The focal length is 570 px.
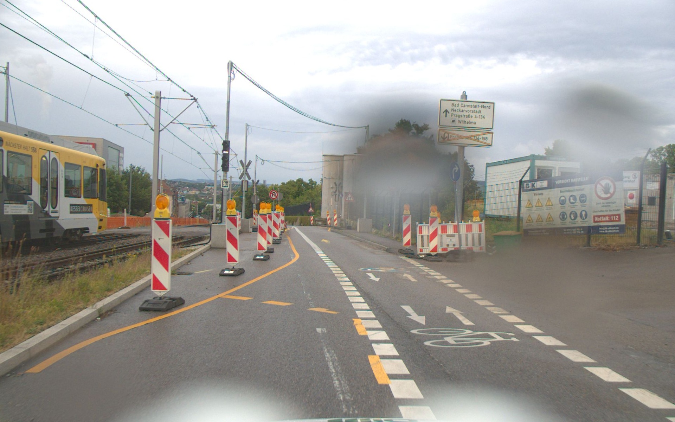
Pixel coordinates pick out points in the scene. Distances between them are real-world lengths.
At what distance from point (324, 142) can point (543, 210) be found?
60469mm

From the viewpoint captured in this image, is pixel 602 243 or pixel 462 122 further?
pixel 462 122

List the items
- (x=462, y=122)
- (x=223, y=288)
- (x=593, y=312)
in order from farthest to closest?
(x=462, y=122)
(x=223, y=288)
(x=593, y=312)

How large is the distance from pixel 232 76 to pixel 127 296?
14038mm

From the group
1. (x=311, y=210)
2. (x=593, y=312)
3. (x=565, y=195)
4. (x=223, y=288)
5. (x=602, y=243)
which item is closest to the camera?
(x=593, y=312)

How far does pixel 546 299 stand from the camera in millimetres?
9713

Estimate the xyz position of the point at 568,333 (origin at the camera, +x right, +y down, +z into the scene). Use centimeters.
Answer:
(283, 150, 712)

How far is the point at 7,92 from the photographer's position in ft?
87.6

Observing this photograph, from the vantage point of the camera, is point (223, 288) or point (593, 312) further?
point (223, 288)

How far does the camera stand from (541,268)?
13754mm

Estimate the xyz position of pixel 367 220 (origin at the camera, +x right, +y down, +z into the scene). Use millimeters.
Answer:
(1640, 817, 37221)

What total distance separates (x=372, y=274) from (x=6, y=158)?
1101 centimetres

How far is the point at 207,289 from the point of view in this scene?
10.4 m

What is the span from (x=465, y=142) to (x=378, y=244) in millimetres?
5971

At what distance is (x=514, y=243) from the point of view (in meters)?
17.7

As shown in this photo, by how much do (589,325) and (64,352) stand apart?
21.1ft

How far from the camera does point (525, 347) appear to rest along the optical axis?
6.36m

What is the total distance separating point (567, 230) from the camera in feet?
54.5

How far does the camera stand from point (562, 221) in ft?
55.0

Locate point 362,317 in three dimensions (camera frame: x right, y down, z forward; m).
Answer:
(0.27, 1.47, 7.93)

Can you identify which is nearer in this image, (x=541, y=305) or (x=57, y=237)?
(x=541, y=305)

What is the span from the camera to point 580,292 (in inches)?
413

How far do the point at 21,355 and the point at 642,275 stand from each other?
1088 cm
